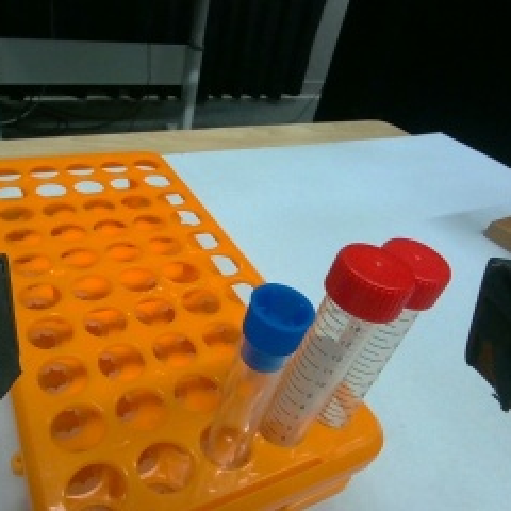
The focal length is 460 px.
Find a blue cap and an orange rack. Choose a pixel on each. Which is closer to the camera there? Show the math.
Blue cap: at (282, 309), depth ~ 11.5 cm
Orange rack: at (133, 277), depth ~ 22.5 cm
Depths: 11.5 < 22.5
Answer: blue cap
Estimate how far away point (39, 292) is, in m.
0.21
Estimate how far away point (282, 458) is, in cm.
15.8
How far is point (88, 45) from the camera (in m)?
1.62
